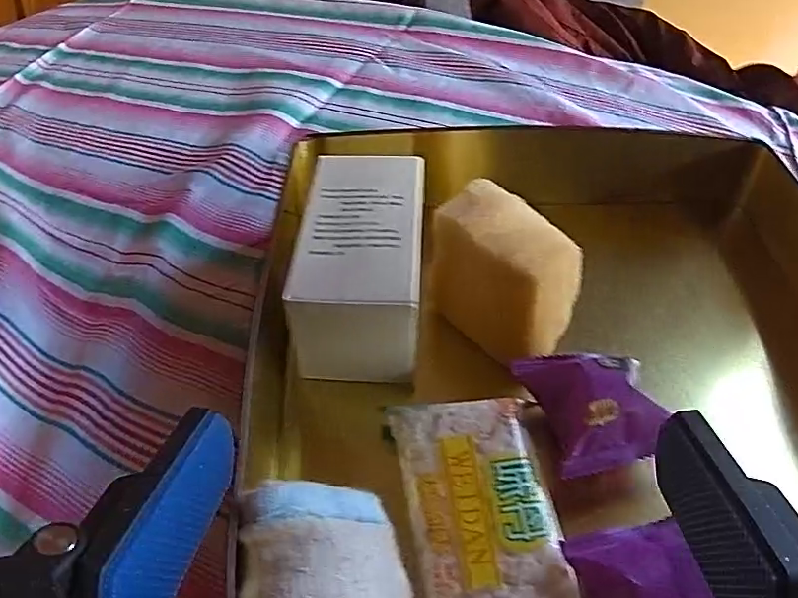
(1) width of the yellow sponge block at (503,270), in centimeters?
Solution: 7.3
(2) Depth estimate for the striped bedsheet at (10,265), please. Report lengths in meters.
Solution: 0.275
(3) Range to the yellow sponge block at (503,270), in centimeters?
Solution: 24.1
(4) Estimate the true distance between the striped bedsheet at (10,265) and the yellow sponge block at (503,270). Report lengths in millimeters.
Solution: 267
